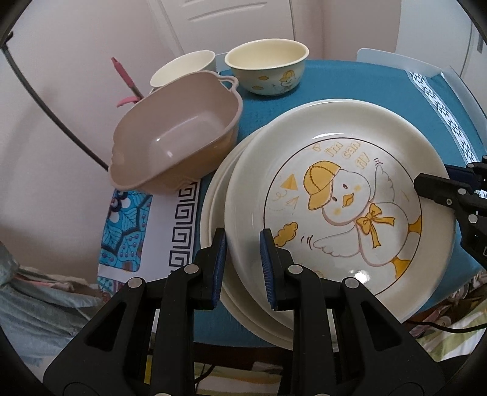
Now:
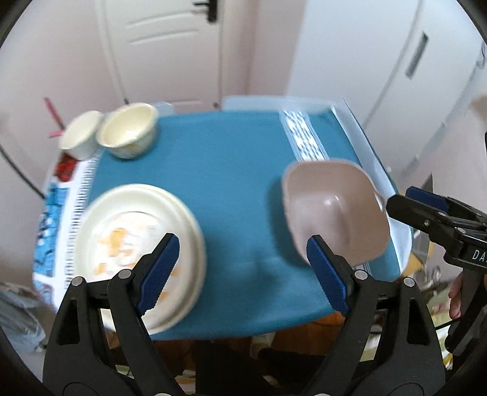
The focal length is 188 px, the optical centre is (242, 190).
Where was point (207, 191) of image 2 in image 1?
hidden
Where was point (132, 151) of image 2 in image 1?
[285, 81]
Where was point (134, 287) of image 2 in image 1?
on the gripper
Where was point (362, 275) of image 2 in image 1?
on the gripper
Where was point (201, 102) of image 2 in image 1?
hidden
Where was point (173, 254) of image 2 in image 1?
on the gripper
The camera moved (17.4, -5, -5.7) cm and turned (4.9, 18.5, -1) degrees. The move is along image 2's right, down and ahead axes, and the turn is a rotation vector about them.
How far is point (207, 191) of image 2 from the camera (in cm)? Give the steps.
Same point in image 1: hidden, so can't triangulate
Estimated depth ≈ 28.1 cm
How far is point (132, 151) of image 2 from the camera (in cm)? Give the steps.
Same point in image 1: (285, 81)
Lens distortion: too large to triangulate
Estimated depth ≈ 28.1 cm
